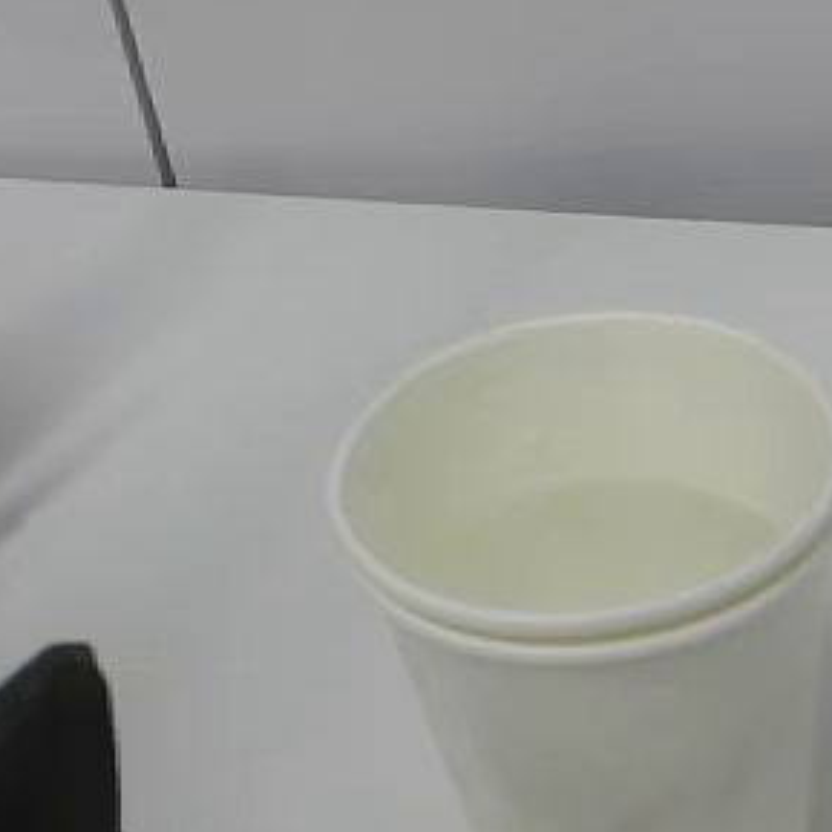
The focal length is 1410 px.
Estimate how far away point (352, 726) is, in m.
0.293
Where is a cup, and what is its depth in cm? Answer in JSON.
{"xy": [588, 508], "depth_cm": 24.3}
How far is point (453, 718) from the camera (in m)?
0.201
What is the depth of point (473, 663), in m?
0.187
